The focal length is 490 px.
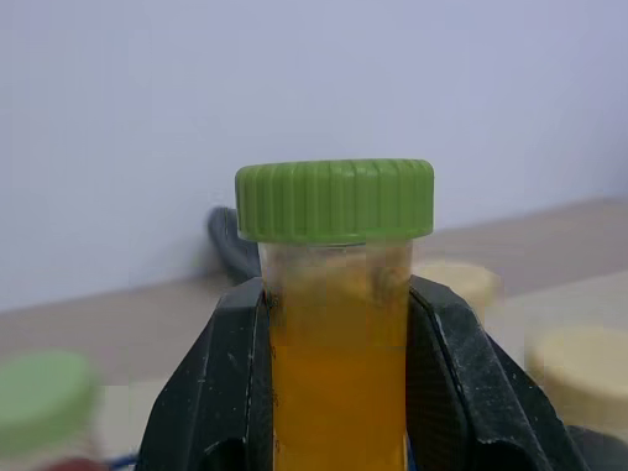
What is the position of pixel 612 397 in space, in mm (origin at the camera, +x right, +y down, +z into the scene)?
(74, 41, 125)

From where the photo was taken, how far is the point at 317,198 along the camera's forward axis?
7.0 cm

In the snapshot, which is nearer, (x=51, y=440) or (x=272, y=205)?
(x=272, y=205)

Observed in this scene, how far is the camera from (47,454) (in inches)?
5.15

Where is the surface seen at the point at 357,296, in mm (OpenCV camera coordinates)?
(7, 9, 75)

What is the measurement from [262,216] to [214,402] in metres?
0.029

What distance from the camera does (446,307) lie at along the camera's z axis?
76 mm

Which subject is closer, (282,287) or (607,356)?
(282,287)

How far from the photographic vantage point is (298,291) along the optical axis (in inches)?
3.04

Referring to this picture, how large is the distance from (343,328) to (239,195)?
0.089ft

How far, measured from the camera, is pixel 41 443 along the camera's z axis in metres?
0.128

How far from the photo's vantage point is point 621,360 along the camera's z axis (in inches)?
5.32

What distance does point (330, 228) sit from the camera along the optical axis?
70 millimetres

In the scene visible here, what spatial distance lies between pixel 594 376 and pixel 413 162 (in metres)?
0.093

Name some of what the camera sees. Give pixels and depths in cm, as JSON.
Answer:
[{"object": "yellow test tube", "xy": [335, 371], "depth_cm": 7.8}]

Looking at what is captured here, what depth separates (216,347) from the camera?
0.227ft

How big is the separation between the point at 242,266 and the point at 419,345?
1.267 feet
